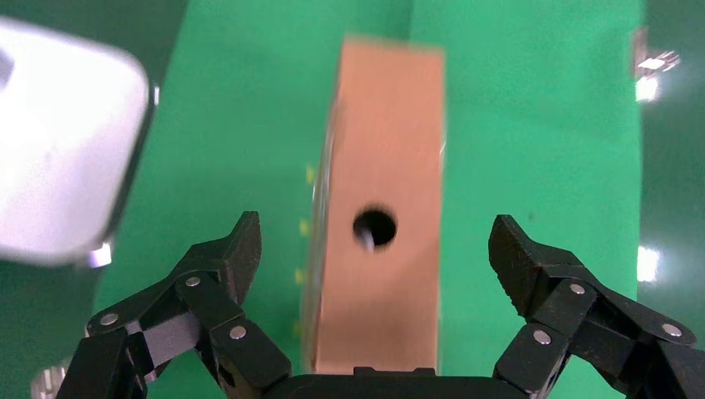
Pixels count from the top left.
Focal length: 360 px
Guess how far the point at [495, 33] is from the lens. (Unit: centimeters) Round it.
About 47 cm.

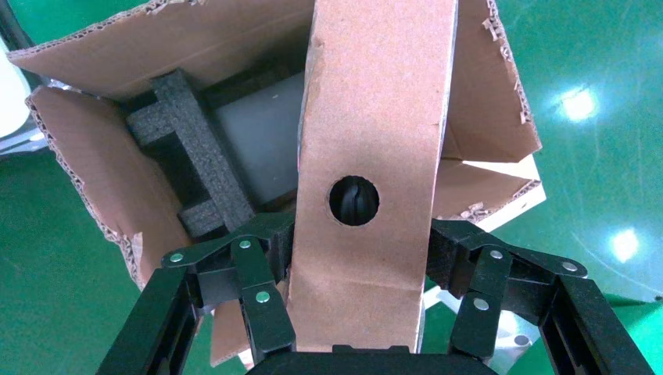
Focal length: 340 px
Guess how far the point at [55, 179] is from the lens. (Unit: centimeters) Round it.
About 49 cm.

